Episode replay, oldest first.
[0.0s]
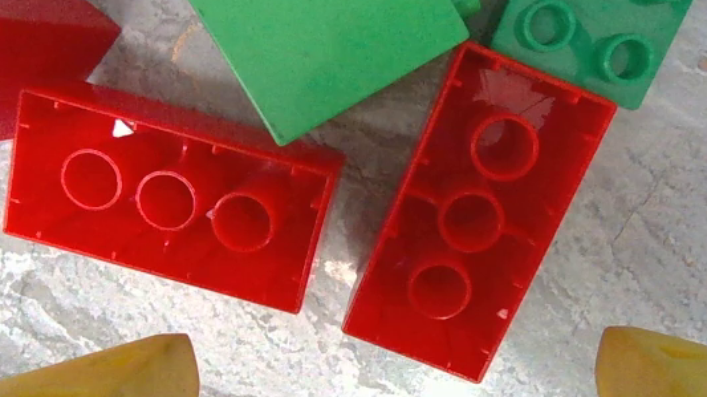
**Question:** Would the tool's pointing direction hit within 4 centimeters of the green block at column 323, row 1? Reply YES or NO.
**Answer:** NO

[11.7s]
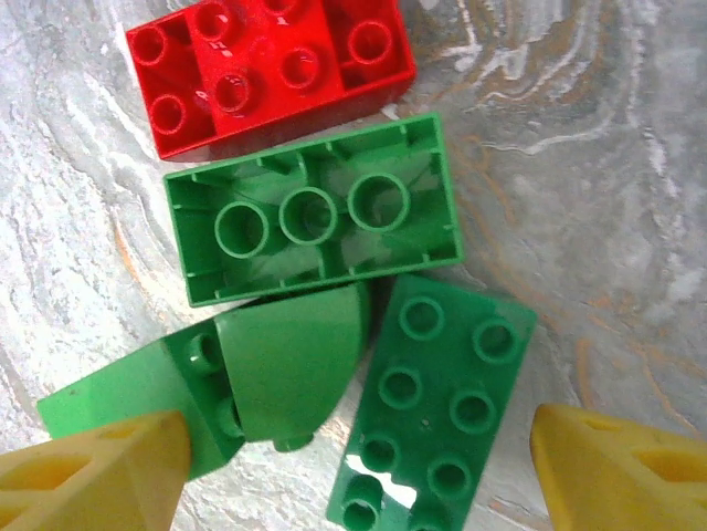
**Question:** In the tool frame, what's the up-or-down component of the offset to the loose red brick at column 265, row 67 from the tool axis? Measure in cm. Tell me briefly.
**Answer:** Shift 7.1 centimeters up to line up.

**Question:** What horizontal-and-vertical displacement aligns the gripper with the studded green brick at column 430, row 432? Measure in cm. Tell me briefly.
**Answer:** Move the gripper 1.6 centimeters right and 0.3 centimeters down.

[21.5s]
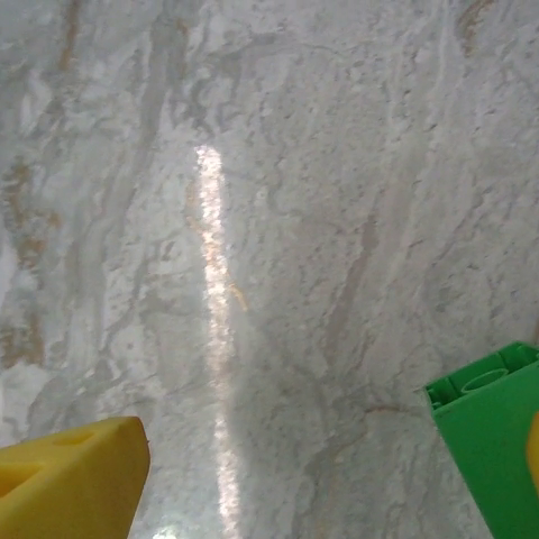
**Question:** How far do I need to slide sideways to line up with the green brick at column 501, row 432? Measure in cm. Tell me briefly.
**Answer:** Looks like 3.6 centimeters right.

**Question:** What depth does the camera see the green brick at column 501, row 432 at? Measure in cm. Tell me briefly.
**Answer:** The camera is 9.6 centimeters from the green brick at column 501, row 432.

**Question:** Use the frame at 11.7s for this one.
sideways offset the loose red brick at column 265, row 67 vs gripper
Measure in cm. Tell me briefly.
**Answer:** 2.1 centimeters left, more or less.

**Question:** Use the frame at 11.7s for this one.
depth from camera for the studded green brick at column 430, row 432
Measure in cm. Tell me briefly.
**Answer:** Estimated at 9.6 centimeters.

